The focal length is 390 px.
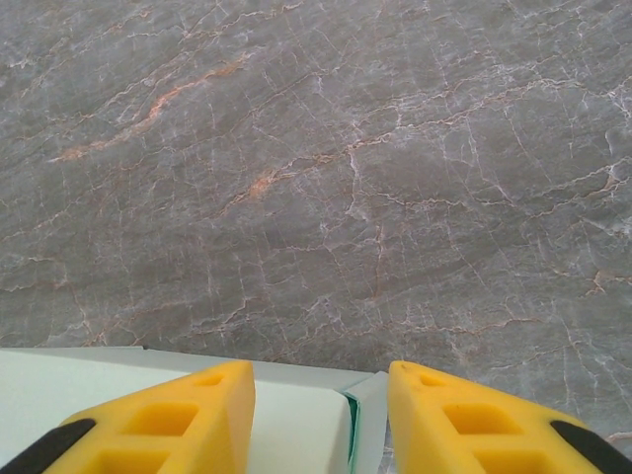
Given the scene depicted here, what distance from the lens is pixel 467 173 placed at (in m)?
0.218

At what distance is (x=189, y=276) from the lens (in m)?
0.246

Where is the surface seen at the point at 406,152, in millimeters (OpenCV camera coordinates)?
(52, -49, 231)

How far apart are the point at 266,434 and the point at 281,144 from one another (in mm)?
186

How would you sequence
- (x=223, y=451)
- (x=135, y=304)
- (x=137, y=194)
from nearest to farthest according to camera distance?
(x=223, y=451) → (x=135, y=304) → (x=137, y=194)

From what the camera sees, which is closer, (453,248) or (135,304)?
(453,248)

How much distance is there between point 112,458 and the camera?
0.191ft

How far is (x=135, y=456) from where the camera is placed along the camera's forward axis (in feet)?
0.191

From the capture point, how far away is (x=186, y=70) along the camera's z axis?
29.2cm

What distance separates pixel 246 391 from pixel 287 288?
0.141m

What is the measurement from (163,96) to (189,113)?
0.030 m

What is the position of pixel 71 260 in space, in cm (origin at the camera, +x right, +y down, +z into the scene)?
(-17.7, 1.9, 27.3)

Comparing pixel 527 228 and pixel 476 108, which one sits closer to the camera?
pixel 527 228

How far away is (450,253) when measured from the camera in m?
0.209

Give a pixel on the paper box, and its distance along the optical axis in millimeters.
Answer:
(99, 380), 134 millimeters

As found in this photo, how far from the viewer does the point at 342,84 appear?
10.01 inches

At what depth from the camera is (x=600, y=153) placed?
203 mm

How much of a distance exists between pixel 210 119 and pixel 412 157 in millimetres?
144
